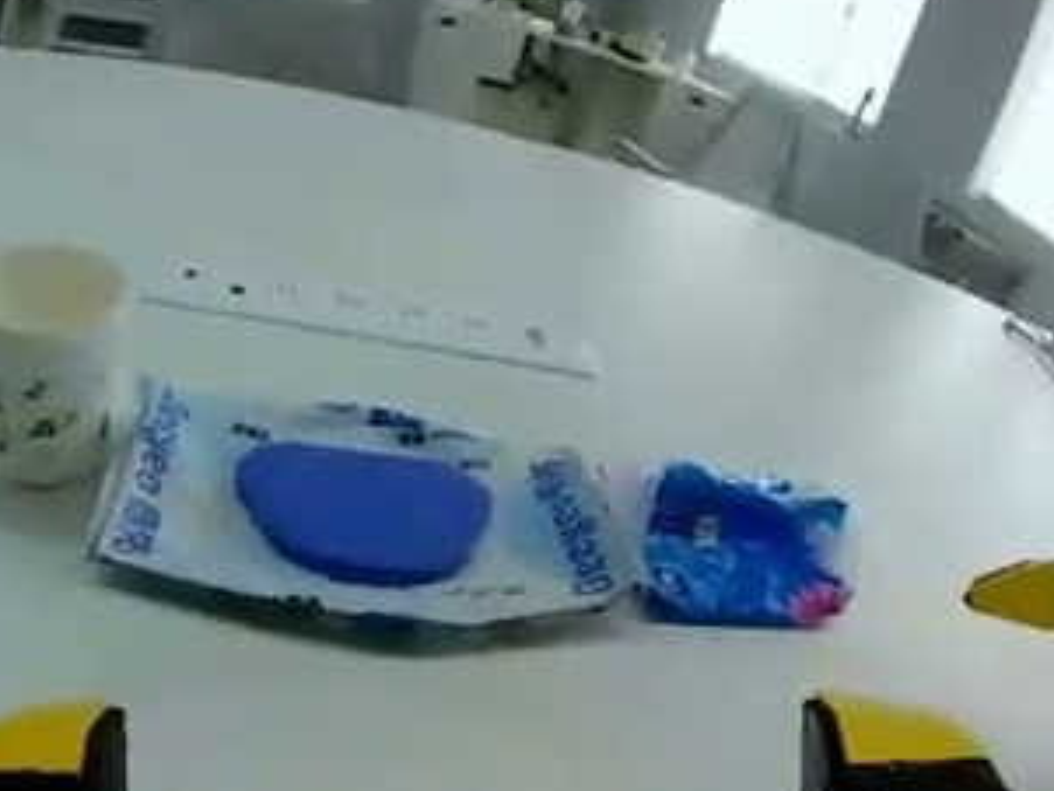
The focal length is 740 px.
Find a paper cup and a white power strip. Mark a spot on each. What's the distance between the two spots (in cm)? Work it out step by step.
Paper cup: at (40, 306), depth ≈ 24.3 cm
White power strip: at (337, 309), depth ≈ 45.4 cm
Difference in the image plane ≈ 8.2 cm
Depth difference = 45.4 - 24.3 = 21.1 cm
Total distance = √(difference in the image plane² + depth difference²) = √(8.2² + 21.1²) = 22.6 cm
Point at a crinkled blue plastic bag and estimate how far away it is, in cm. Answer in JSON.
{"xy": [740, 551], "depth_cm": 35.0}
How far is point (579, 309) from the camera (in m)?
0.56
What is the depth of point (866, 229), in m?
1.37
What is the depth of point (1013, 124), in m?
2.04
